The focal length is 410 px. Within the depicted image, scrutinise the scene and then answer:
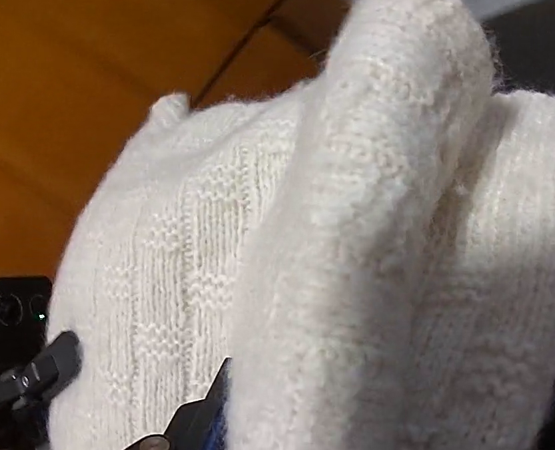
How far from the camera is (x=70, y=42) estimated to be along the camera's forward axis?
0.958 metres

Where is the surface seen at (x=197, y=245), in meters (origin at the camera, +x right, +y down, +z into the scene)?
(-0.026, 0.006, 0.133)

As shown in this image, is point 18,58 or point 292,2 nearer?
point 18,58

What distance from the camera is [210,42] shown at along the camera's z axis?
44.37 inches

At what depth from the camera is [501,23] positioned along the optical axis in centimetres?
30.7

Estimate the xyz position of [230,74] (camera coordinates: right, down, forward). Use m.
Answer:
(-0.144, -0.442, 1.140)

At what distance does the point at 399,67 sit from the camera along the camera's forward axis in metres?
0.082

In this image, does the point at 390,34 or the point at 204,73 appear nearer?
the point at 390,34

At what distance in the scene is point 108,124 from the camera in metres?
1.016

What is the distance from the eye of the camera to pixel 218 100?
3.692 feet

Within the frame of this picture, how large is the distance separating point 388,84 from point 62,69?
3.746ft

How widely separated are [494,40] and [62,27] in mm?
1106

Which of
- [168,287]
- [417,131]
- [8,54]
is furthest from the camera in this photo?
[8,54]

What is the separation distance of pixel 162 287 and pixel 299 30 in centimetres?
127.9

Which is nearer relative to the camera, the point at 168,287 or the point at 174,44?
the point at 168,287

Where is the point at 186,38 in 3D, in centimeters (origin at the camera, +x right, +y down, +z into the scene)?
(-27.9, -54.7, 109.8)

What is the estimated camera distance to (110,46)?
1007mm

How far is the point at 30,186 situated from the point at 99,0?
0.562 meters

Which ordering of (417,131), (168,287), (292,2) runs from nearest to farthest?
(417,131) < (168,287) < (292,2)

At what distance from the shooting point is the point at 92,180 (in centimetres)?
100.3

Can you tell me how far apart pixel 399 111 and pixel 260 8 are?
1.303 metres

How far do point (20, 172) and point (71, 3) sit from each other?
1.653 ft

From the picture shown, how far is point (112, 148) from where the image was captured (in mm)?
1022
